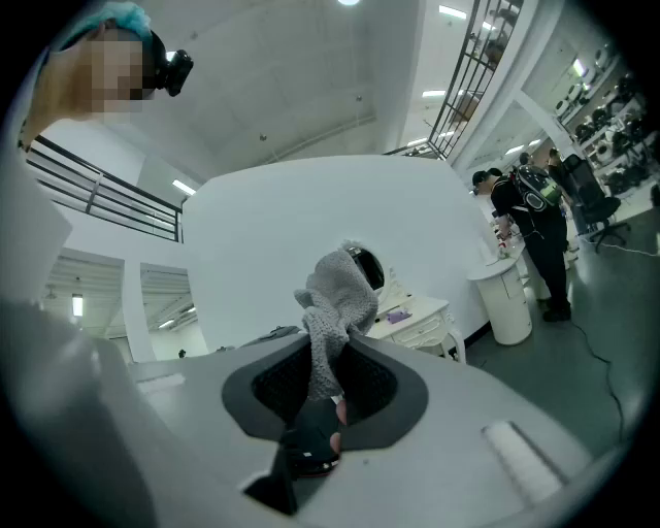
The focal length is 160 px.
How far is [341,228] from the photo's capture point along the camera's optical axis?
1.660 m

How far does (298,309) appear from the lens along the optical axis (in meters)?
1.587

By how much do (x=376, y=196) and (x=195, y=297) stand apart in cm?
285.8

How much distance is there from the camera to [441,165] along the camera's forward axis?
1.650 meters

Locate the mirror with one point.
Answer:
[371, 269]

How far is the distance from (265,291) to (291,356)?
5.846ft

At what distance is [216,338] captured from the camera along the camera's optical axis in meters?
1.707

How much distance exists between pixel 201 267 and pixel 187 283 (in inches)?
17.53

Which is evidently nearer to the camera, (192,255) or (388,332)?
(388,332)

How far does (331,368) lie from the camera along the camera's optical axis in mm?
95

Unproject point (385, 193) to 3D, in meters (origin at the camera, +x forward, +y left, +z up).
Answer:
(1.668, -0.641, 0.770)

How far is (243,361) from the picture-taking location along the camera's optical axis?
0.061m

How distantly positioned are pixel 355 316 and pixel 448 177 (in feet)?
7.904

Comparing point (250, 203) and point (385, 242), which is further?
point (250, 203)

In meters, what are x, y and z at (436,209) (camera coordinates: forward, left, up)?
(1.550, -1.234, 0.578)

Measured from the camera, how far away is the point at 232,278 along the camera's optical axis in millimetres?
1789

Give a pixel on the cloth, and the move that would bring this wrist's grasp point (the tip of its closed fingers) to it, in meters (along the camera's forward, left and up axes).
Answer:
(335, 304), offset (0.005, -0.011, 0.020)

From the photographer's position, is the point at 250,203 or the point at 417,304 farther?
the point at 250,203

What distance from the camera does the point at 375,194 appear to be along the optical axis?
5.515 feet
